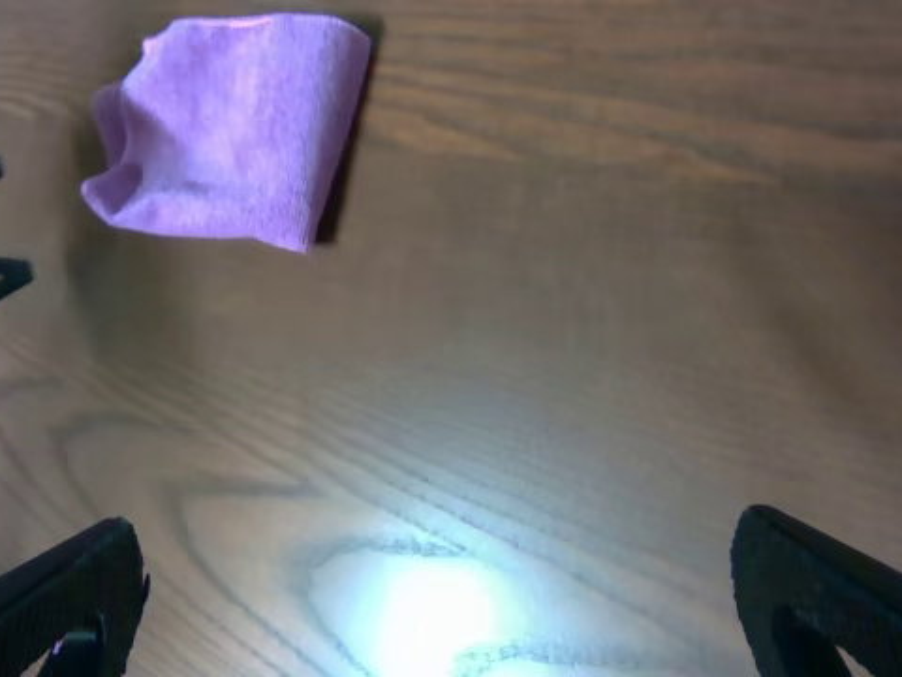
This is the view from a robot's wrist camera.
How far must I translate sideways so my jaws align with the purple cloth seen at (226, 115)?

left by 111mm

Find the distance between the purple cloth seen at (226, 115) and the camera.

339mm

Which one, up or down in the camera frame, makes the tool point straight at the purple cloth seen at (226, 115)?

up

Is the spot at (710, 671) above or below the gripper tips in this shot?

below

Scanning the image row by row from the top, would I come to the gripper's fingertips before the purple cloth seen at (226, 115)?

no

